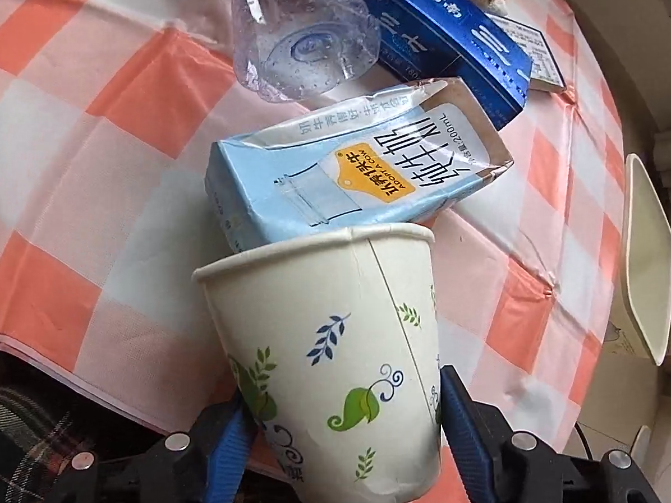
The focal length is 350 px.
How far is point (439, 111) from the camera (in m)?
0.12
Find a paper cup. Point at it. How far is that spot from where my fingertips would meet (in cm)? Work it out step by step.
Where the fingertips would meet: pixel (350, 379), depth: about 13.1 cm
Paper cup: pixel (325, 323), depth: about 7.7 cm
Ahead = object depth - fingertip depth = 7.7 - 13.1 = -5.4 cm
Right of the fingertips: about -0.6 cm
Down from the fingertips: about -2.7 cm
Distance = sqrt(ahead^2 + right^2 + down^2) = sqrt((-5.4)^2 + (-0.6)^2 + (-2.7)^2) = 6.1 cm
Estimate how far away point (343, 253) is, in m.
0.08
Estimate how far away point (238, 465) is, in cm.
8.4
